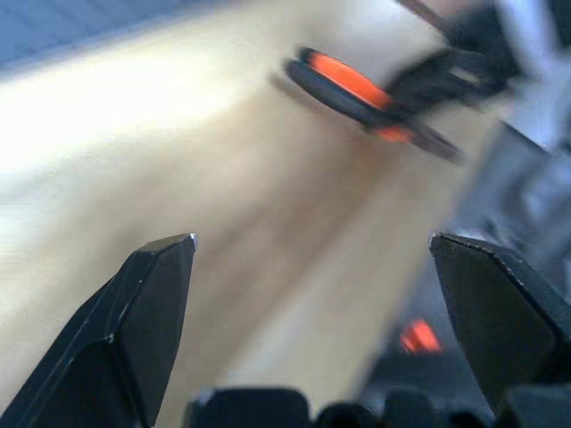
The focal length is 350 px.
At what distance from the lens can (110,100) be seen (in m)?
0.240

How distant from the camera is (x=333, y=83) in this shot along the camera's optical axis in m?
0.291

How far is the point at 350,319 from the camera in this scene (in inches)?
7.99

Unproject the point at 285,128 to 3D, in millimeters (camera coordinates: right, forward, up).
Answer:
(0, 273, 67)

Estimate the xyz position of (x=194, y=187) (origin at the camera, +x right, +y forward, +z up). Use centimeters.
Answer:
(-5.6, 22.0, 1.7)

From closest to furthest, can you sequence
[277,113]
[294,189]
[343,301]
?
1. [343,301]
2. [294,189]
3. [277,113]

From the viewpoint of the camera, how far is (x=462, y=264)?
89 millimetres

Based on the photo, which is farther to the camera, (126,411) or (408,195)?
(408,195)

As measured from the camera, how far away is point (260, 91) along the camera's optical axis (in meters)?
0.290

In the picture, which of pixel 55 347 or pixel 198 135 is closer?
pixel 55 347

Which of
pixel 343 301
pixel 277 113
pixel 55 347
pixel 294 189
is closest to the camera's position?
pixel 55 347

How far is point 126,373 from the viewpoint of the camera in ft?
0.206

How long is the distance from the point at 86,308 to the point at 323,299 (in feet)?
0.509

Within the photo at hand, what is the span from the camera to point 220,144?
24.5cm

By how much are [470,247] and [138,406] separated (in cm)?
8.1

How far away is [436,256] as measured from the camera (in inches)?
4.12

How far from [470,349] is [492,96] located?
0.680 ft

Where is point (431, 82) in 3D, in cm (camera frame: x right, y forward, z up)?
(10.1, 24.2, 9.2)

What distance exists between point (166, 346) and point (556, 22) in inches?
10.03

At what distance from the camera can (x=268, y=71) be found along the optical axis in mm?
307

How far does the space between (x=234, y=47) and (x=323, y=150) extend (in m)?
0.131

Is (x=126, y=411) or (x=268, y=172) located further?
(x=268, y=172)

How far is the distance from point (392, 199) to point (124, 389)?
9.13 inches
